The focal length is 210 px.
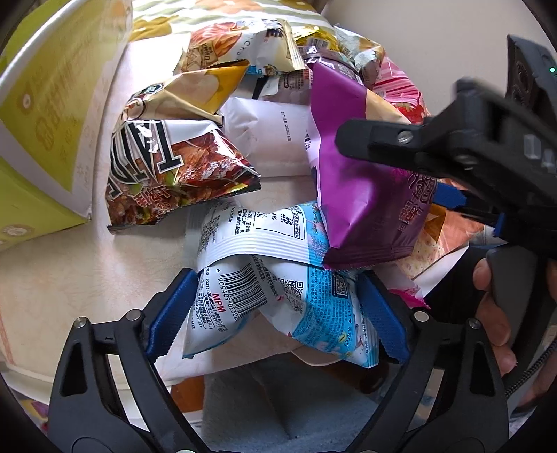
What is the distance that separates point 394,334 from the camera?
2.52 inches

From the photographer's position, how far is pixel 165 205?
10.9 cm

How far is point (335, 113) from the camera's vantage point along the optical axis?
113mm

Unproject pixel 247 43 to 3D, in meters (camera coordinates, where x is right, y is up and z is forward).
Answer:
(-0.028, 0.157, 0.147)

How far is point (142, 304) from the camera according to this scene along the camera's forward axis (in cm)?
11.6

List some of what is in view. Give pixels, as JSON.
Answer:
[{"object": "open yellow-green carton", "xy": [45, 115]}, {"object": "pale table", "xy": [70, 279]}]

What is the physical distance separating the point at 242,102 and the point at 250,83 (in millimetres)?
68

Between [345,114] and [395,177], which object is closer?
[395,177]

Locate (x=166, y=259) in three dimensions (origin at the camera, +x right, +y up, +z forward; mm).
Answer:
(-77, -30, 131)

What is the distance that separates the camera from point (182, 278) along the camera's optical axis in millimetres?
95

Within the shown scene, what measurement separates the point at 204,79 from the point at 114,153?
0.068 meters

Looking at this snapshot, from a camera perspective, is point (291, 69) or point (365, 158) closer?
point (365, 158)

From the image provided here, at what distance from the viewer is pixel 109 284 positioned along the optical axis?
0.364 feet

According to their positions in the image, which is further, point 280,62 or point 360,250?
point 280,62

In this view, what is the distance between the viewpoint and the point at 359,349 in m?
0.091

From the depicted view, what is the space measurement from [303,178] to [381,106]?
9.2cm

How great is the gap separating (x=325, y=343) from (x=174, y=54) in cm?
29.9

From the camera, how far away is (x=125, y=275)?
0.118m
